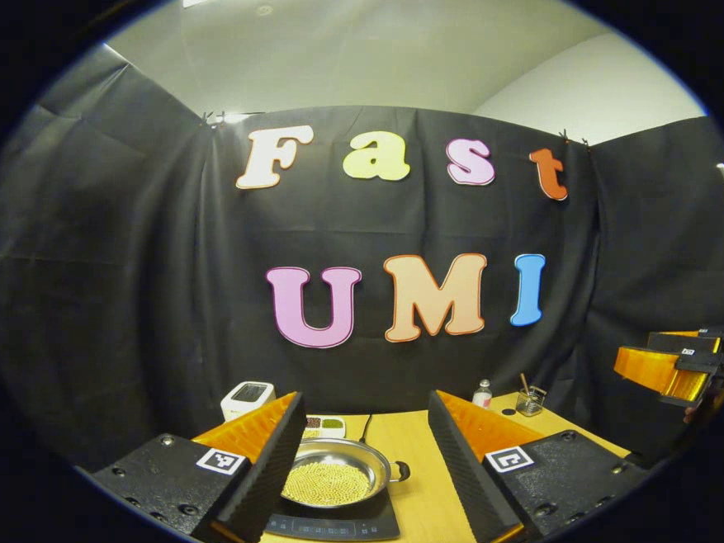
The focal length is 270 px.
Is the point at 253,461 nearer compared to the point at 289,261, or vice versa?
the point at 253,461

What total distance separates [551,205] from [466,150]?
0.409 meters

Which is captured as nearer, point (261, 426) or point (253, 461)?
point (253, 461)

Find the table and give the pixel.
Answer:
(428, 510)

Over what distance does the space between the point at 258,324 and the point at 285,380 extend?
0.773 ft

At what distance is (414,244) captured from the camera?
78.3 centimetres

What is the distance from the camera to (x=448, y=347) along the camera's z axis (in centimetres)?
78.8

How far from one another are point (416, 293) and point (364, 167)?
0.492m

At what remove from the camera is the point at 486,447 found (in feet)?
0.228

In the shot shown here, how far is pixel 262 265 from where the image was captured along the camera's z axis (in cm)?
82.3

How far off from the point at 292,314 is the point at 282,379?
0.269 m

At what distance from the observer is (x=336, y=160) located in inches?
32.46

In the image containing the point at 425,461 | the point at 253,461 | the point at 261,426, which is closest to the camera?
the point at 253,461

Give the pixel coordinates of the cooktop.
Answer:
(332, 523)

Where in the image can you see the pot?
[334, 470]

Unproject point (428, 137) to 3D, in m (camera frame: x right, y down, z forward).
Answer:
(0.237, -0.546, 0.808)

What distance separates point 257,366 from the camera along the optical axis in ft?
2.676

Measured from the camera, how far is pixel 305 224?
815mm

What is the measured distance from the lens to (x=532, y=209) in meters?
0.791

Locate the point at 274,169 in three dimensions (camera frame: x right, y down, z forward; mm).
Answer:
(-314, -415, 843)
